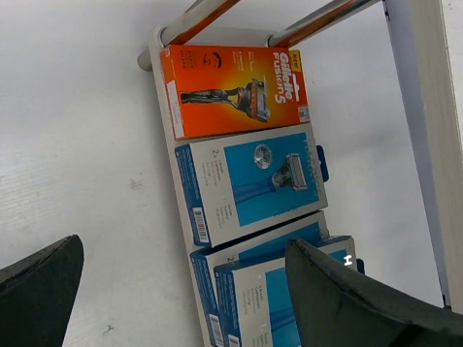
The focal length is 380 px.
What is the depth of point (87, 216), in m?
0.44
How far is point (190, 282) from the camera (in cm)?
50.2
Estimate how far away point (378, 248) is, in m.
0.71
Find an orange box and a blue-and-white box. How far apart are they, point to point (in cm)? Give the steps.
Orange box: pixel (224, 89), depth ~ 43.1 cm
Blue-and-white box: pixel (252, 181), depth ~ 43.5 cm
Gap in the image plane ~ 10.9 cm
Depth gap = 43.5 - 43.1 = 0.4 cm
Total distance = sqrt(gap in the image plane**2 + depth gap**2) = sqrt(10.9**2 + 0.4**2) = 10.9 cm
